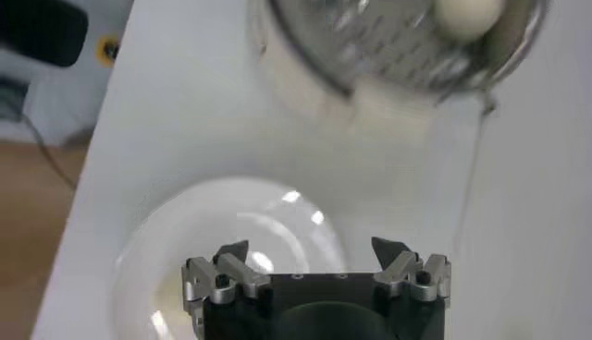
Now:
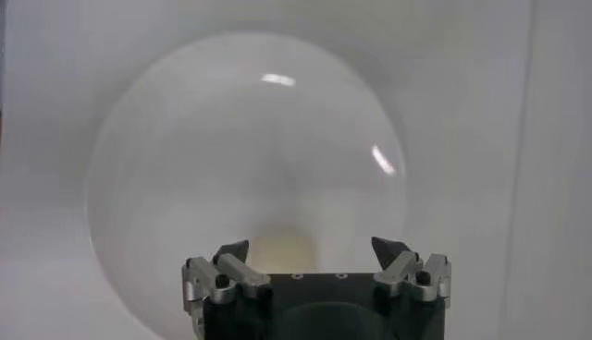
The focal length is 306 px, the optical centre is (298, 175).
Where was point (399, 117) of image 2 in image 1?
[350, 239]
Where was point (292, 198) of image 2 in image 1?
hidden
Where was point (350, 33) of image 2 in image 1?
[321, 175]
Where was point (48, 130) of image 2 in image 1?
[96, 225]
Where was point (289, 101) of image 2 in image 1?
[267, 222]
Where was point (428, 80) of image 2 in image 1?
[377, 213]
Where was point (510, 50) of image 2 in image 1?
[448, 195]
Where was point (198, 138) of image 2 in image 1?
[196, 241]
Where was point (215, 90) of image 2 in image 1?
[215, 210]
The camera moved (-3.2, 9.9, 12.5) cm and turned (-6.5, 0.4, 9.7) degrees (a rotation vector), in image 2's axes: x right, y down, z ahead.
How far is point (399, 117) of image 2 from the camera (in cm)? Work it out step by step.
Same point in image 1: (350, 239)
Lens distortion: small
Without the rotation = (350, 239) rotated by (6.5, -0.4, -9.7) degrees = (354, 194)
Parallax in y = 194 - 117 = 77 px
Pixels from centre = 194 - 175 = 19 px
Depth = (focal length * move down - pixels from centre * move ahead) / parallax = (306 * 9.9 - 19 * 12.5) / 77 = (3029.4 - 237.5) / 77 = 2791.9 / 77 = 36.3 cm
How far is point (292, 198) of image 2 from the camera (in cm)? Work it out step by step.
Same point in image 1: hidden, so can't triangulate
Depth by eye: about 32.5 cm
